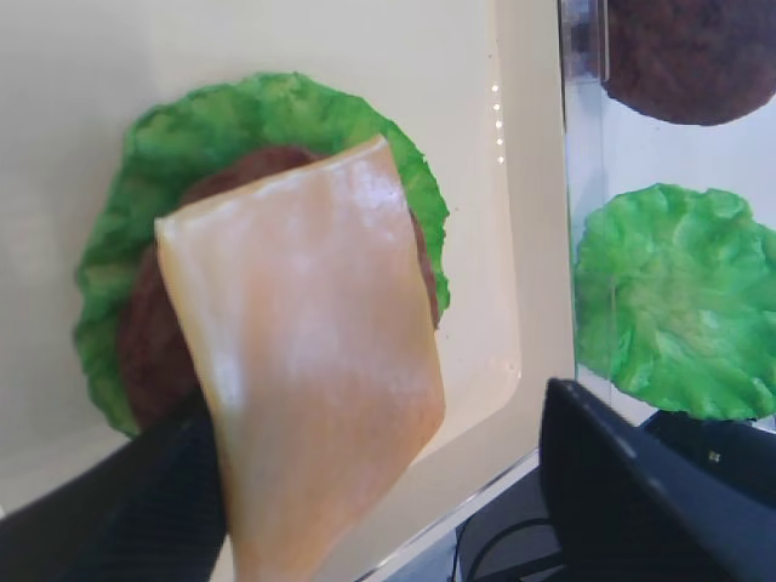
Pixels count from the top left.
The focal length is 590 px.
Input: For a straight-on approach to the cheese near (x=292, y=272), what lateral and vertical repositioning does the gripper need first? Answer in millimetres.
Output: Left by 21 millimetres, up by 23 millimetres
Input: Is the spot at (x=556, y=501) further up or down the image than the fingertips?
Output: Down
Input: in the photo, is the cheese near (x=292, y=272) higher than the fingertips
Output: Yes
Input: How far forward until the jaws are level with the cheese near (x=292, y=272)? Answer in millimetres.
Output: About 13 millimetres
